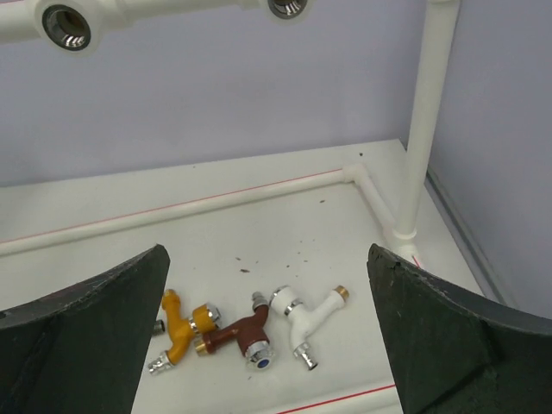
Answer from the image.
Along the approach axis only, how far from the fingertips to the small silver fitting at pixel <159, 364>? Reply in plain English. I'd say 4.2 cm.
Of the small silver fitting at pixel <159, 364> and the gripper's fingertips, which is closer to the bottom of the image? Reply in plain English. The small silver fitting at pixel <159, 364> is nearer the bottom of the image than the gripper's fingertips.
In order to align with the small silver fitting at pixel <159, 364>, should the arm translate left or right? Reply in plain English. Left for the small silver fitting at pixel <159, 364>.
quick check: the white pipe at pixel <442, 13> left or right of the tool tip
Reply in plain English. right
